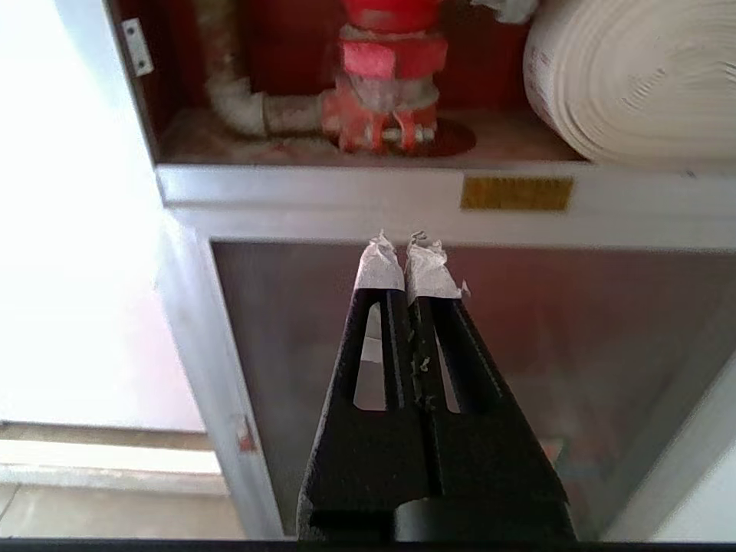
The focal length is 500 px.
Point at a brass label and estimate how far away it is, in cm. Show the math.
Location: (492, 192)
Edge pixels: (462, 193), (570, 194)
Size in pixels = √((570 − 462)² + (194 − 193)²) = 108 px
True size ≈ 9.0 cm
Depth = focal length × true size ÷ size in pixels = 500 × 9.0 ÷ 108 = 41.7 cm
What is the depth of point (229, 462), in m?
0.74
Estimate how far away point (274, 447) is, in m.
0.71
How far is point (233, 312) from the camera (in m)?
0.54
